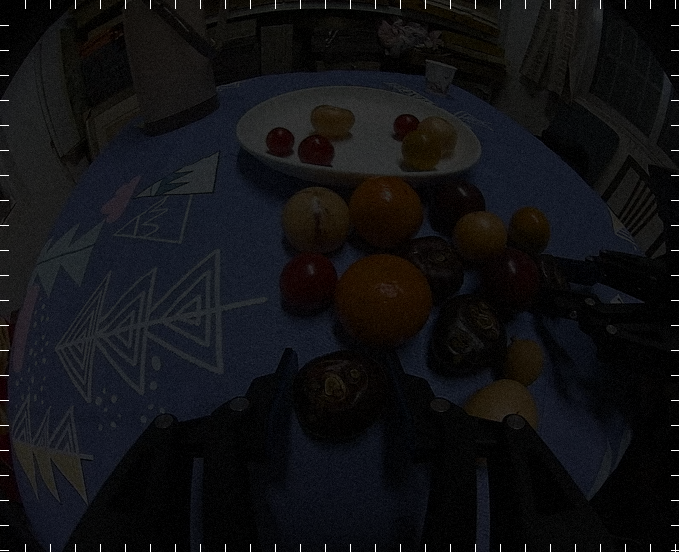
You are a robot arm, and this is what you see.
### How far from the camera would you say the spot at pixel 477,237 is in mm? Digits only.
146

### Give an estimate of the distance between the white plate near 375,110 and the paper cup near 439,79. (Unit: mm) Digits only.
284

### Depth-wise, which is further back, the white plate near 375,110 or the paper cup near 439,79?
paper cup

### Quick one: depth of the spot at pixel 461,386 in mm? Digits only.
121

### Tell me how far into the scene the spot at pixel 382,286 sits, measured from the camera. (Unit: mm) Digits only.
111

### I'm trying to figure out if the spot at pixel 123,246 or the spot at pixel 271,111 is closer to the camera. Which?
spot at pixel 123,246

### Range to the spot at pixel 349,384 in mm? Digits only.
99

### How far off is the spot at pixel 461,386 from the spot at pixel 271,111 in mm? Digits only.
338

